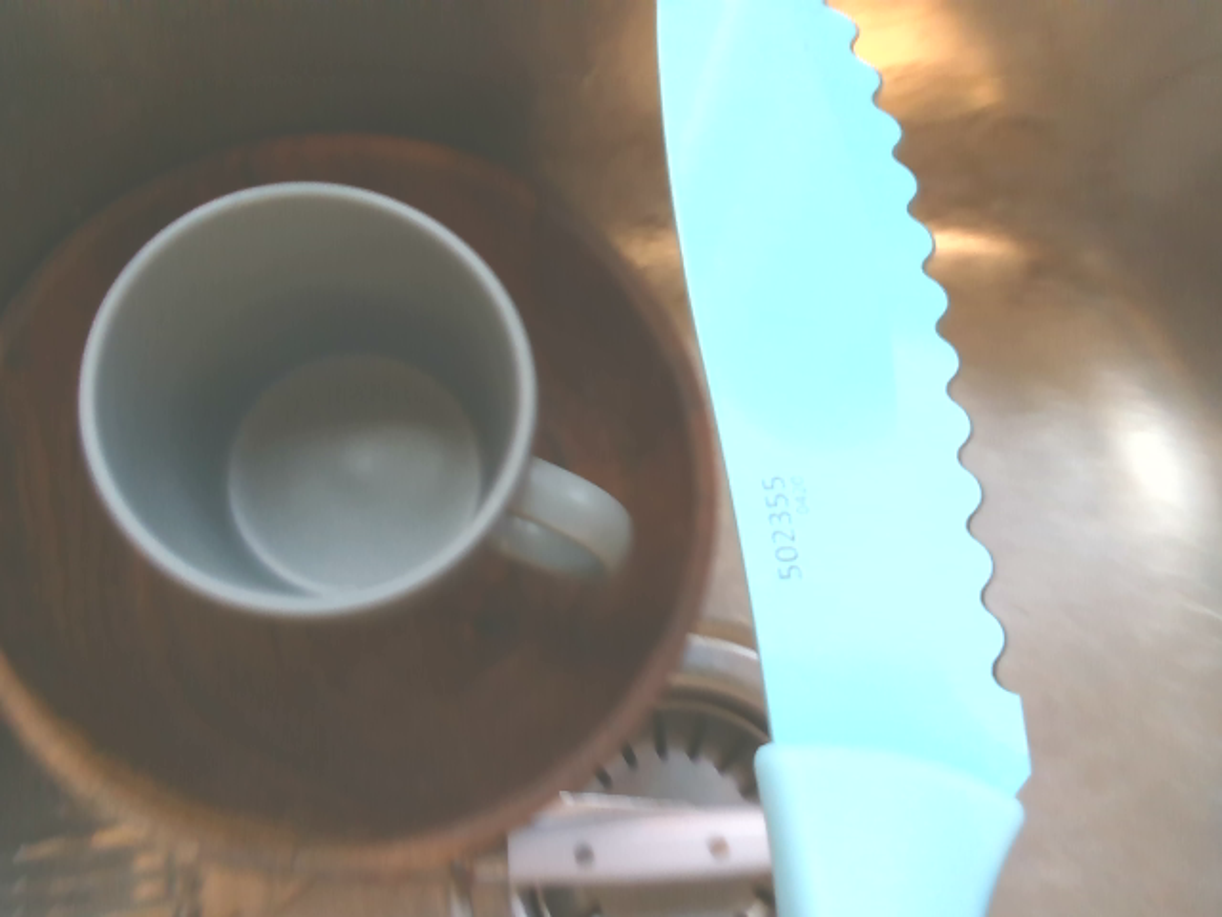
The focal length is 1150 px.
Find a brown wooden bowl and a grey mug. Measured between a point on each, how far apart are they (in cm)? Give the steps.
Brown wooden bowl: pixel (379, 744), depth ≈ 29.1 cm
Grey mug: pixel (312, 400), depth ≈ 30.9 cm
Offset in the image plane ≈ 9.0 cm
Depth offset = 30.9 - 29.1 = 1.8 cm
Straight-line distance = sqrt(offset in the image plane^2 + depth offset^2) = sqrt(9.0^2 + 1.8^2) = 9.2 cm
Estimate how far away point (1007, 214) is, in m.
0.341
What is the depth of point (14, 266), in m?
0.287
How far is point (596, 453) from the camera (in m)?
0.315
